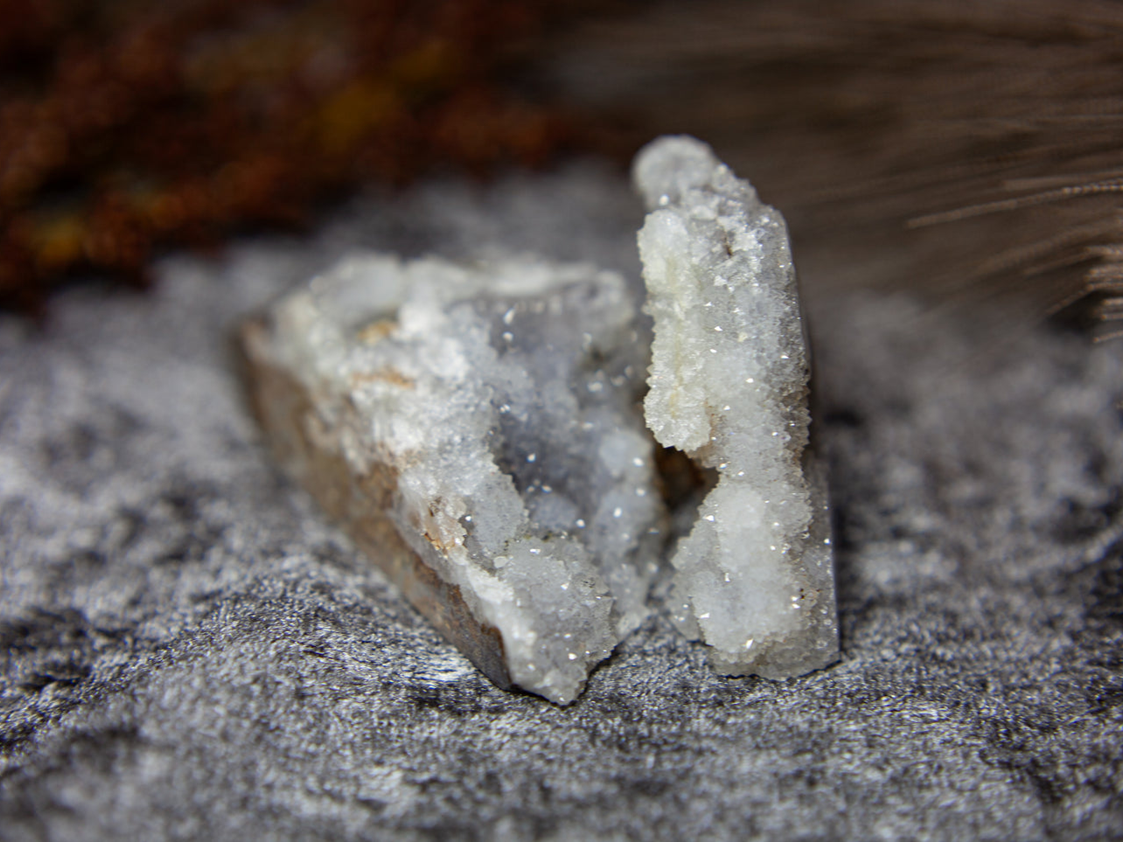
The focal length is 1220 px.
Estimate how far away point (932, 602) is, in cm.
10.4
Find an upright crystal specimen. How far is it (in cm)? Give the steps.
Pixel: (736, 414)
Opposite edges: (691, 141), (778, 675)
Size in pixels = sqrt((778 - 691)**2 + (675 - 141)**2) = 541 px
True size ~ 4.2 cm
Depth = focal length * true size / size in pixels = 1220 * 4.2 / 541 = 9.5 cm
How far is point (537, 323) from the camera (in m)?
0.107
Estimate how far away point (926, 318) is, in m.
0.139
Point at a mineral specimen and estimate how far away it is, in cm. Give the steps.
Pixel: (565, 436)
Opposite edges: (251, 376), (823, 487)
Size in pixels = sqrt((823 - 251)**2 + (487 - 376)**2) = 583 px
True size ~ 4.7 cm
Depth = focal length * true size / size in pixels = 1220 * 4.7 / 583 = 9.8 cm
